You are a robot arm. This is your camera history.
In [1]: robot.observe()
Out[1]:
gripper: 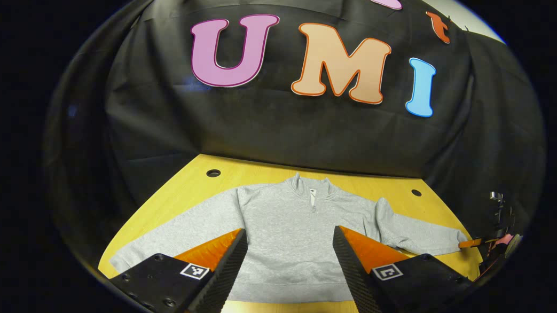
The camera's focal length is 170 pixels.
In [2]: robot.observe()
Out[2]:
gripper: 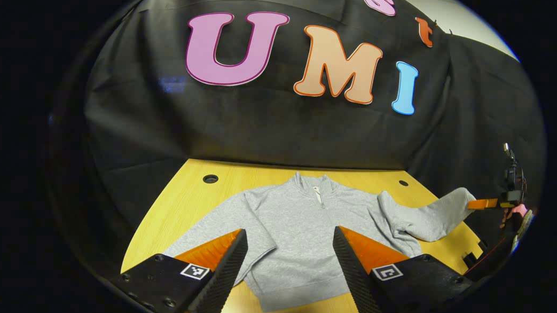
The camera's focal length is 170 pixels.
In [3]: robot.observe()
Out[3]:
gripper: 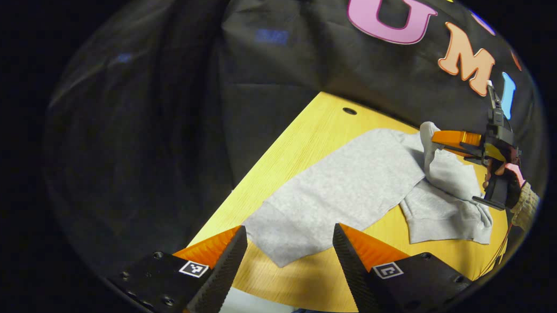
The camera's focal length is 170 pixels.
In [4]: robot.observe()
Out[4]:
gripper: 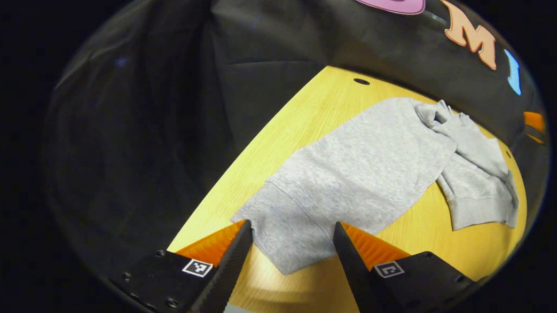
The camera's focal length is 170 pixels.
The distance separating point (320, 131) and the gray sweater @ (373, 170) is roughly 10 cm.
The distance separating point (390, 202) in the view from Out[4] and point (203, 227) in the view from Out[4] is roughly 19 cm.
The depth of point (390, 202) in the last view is 15 cm.
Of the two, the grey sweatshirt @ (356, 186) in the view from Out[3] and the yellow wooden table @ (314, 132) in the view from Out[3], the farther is the yellow wooden table.
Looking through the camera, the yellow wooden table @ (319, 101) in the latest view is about 32 cm away.
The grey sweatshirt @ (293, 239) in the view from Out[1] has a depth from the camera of 35 cm.
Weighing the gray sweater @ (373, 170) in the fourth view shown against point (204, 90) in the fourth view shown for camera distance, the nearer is the gray sweater @ (373, 170) in the fourth view shown.
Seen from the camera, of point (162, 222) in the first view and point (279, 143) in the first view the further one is point (279, 143) in the first view.
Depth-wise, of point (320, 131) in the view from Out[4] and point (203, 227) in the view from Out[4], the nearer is point (203, 227) in the view from Out[4].
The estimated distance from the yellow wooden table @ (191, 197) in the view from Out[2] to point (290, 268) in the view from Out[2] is 33 cm.
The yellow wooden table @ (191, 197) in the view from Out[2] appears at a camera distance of 43 cm.
